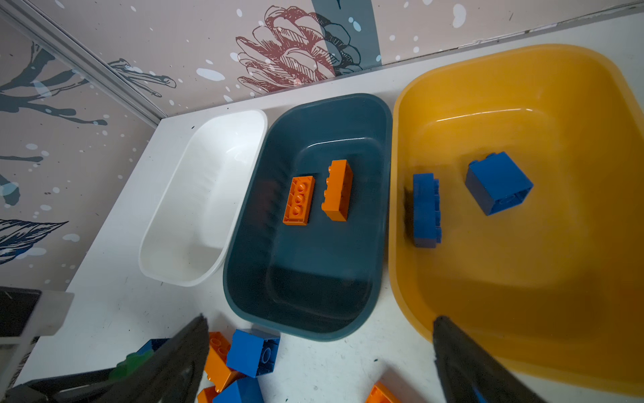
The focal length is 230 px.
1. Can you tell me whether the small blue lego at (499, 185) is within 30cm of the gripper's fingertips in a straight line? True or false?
True
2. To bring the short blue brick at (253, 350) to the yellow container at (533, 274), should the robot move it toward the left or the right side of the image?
Right
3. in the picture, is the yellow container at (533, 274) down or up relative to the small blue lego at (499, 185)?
Down
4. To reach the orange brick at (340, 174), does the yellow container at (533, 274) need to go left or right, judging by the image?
Left
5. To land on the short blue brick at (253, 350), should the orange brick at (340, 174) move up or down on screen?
Down
